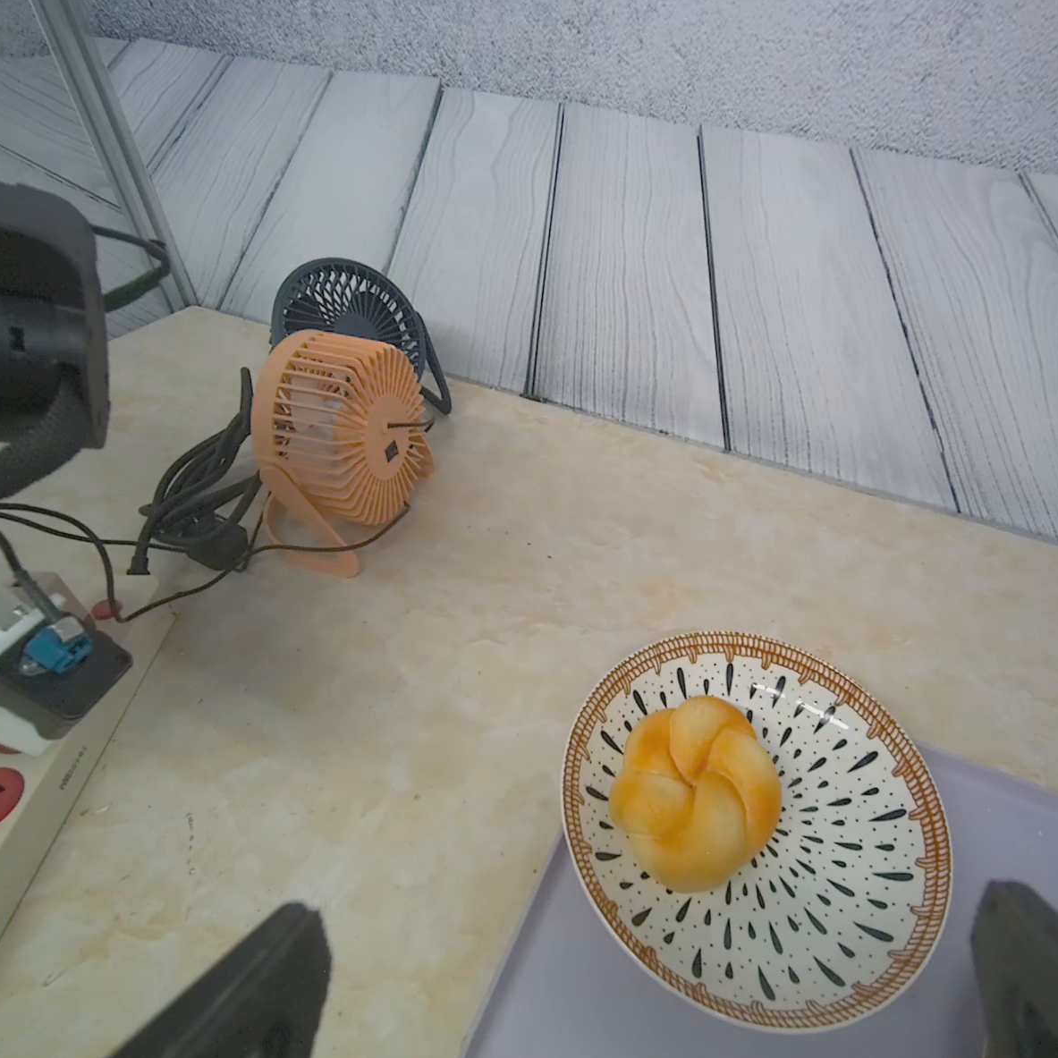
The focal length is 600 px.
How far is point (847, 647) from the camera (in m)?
0.425
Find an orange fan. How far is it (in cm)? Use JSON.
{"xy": [335, 423], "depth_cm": 40.2}
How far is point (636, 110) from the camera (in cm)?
50.6
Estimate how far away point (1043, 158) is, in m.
0.430
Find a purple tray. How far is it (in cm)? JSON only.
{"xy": [574, 1008], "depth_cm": 27.4}
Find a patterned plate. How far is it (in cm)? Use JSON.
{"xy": [794, 948], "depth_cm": 28.6}
